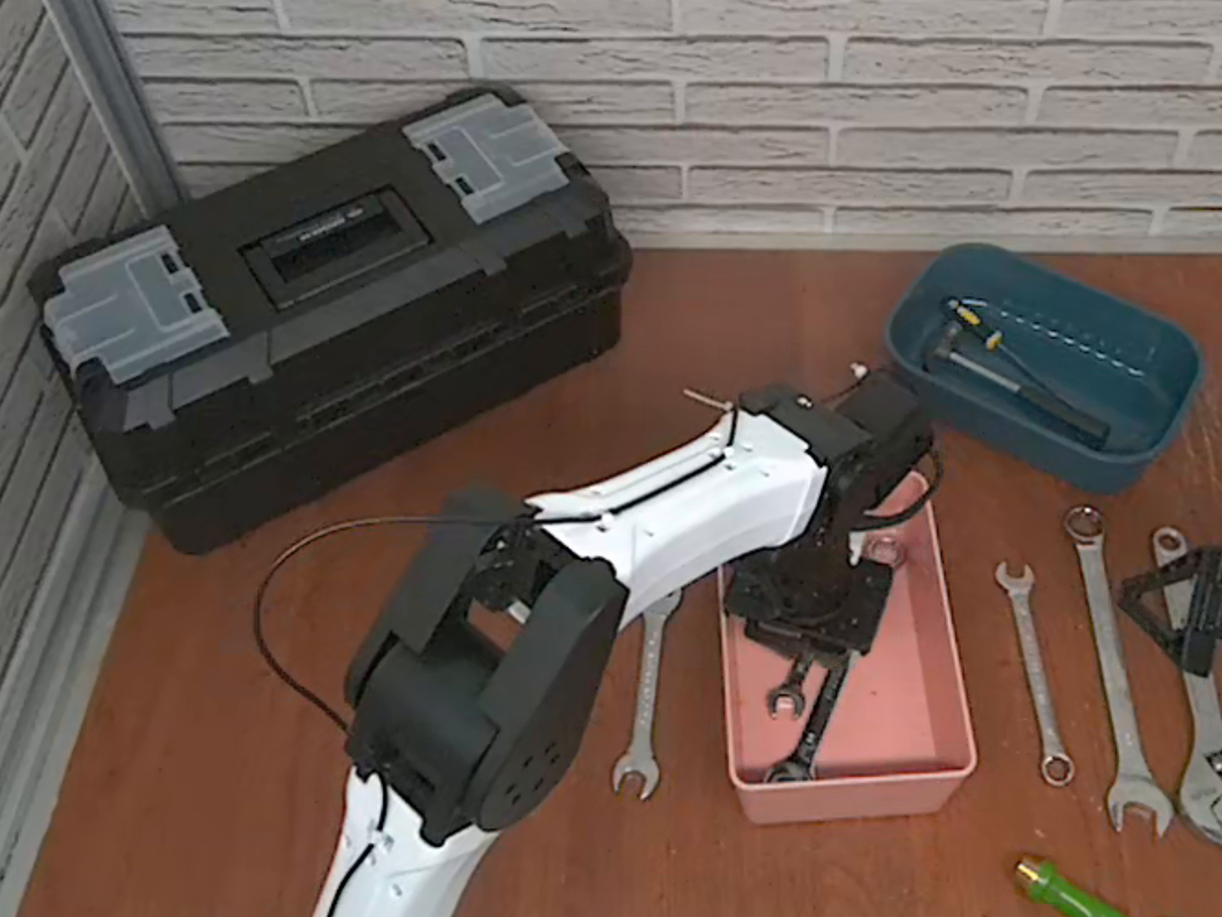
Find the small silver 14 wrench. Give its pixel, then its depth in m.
(1055, 763), 0.913 m
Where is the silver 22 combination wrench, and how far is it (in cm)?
(1134, 792), 90.4 cm
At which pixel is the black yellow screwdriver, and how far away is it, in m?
(961, 306), 1.161 m
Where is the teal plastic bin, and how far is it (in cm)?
(1029, 363), 113.7 cm
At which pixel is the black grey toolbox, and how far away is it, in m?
(236, 352), 0.921 m
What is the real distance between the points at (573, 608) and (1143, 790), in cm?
52.6
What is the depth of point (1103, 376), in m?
1.139
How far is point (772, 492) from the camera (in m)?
0.672
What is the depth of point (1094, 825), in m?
0.894
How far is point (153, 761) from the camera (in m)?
0.919
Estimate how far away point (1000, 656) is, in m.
0.976
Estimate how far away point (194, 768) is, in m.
0.917
